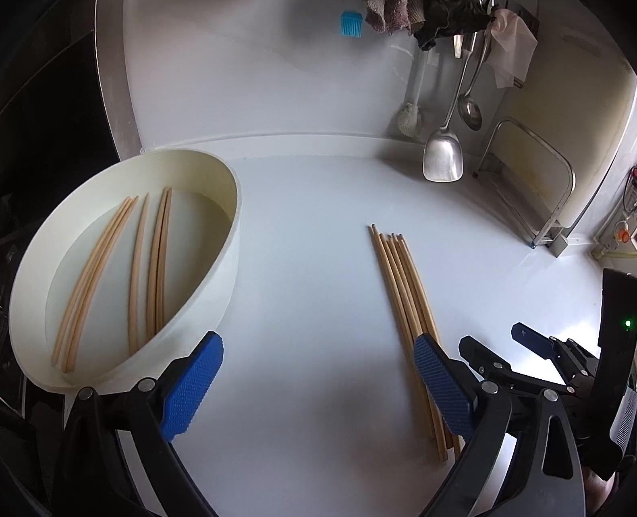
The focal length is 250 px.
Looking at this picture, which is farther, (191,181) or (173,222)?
(191,181)

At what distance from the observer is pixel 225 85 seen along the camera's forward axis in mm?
294

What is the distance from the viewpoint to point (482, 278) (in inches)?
10.24

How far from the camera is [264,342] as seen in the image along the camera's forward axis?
0.193m

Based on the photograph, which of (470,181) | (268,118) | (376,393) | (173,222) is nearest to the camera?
(376,393)

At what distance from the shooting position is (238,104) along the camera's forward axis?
12.75 inches

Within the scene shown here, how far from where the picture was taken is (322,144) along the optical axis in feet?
1.294

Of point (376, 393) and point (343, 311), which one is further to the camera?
point (343, 311)

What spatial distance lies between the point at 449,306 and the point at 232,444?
0.237 meters

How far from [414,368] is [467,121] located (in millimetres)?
380

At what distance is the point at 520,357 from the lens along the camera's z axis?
0.191 meters

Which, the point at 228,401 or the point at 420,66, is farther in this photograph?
the point at 420,66

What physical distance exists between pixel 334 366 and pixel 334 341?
0.022 m

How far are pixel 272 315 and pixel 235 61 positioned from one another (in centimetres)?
35.7

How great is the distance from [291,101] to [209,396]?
40.1cm

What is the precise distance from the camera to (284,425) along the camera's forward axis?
5.91 inches

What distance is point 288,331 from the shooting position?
201 millimetres

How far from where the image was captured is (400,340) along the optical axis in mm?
203

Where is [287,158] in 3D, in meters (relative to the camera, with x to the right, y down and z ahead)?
(-0.052, -0.170, 0.393)

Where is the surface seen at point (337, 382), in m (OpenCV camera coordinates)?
(0.014, 0.096, 0.176)

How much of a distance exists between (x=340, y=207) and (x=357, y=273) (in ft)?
0.345

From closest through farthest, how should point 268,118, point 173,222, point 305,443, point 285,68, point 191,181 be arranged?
point 305,443 → point 173,222 → point 191,181 → point 285,68 → point 268,118

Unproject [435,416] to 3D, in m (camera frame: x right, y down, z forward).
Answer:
(0.094, 0.126, 0.153)
